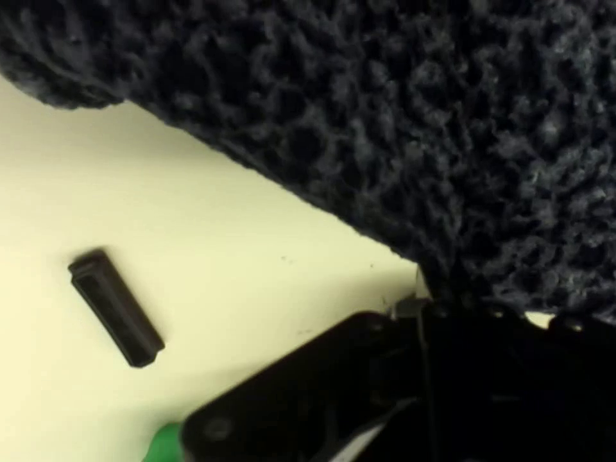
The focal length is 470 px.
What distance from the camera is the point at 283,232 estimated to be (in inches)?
11.43

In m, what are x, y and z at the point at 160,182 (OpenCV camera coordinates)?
(-0.081, -0.027, 0.268)

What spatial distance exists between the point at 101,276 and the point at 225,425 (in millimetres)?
195

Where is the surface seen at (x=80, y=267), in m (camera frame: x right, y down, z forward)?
(-0.118, 0.019, 0.258)

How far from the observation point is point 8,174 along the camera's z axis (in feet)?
0.83

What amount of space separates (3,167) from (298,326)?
0.605 ft

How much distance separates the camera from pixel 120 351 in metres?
0.27

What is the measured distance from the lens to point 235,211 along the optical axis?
281mm

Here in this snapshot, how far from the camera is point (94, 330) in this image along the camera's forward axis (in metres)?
0.28

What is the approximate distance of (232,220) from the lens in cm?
28.2

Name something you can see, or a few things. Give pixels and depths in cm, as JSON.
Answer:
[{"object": "small black block", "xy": [117, 308], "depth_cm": 26.7}]

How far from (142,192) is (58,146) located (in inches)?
1.77

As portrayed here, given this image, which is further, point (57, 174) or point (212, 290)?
point (212, 290)

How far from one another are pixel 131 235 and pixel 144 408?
0.12m

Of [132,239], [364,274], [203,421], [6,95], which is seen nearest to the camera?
[203,421]

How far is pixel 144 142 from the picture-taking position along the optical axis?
260 millimetres

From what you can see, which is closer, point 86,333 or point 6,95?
point 6,95

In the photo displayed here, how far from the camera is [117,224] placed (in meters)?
0.27
